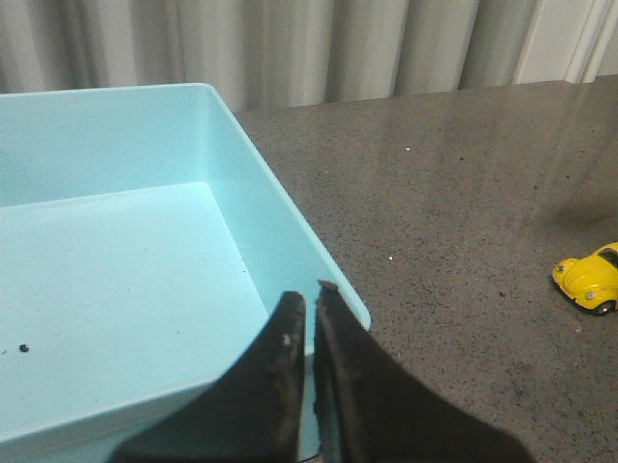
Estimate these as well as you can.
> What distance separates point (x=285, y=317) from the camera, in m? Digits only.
0.095
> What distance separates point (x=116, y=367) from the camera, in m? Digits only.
0.290
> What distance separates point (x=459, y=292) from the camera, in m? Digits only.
0.382
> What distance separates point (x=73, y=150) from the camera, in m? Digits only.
0.393
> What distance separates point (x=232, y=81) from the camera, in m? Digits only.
0.598
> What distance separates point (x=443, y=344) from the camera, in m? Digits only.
0.336
